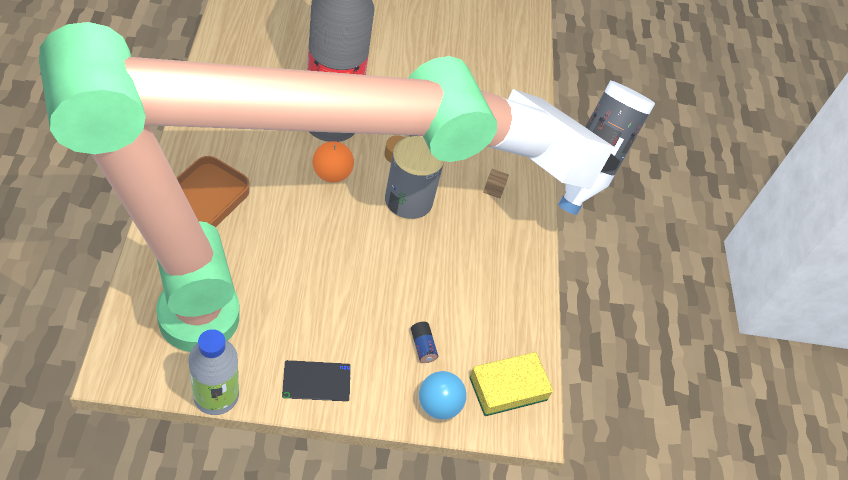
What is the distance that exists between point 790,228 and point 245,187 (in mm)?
1305

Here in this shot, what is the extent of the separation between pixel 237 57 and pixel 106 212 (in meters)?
0.817

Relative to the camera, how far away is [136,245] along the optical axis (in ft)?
3.953

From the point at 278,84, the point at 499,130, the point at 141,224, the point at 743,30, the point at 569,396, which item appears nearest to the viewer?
the point at 278,84

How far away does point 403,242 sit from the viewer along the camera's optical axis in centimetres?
127.8

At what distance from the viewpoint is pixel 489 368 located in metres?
1.142

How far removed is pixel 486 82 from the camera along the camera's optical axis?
1507mm

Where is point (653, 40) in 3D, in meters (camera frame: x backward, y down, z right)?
(-2.798, -0.641, 0.738)

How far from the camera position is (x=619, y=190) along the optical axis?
2389 millimetres

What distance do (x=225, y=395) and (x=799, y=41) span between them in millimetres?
2542

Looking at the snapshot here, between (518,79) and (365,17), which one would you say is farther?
(518,79)

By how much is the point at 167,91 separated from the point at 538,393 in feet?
2.009

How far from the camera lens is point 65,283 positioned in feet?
6.430

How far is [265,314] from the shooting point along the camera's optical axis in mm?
1172

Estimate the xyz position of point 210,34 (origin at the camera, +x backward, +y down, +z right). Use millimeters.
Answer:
(-1472, -347, -361)

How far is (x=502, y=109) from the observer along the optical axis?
0.991m

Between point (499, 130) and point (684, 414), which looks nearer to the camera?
point (499, 130)
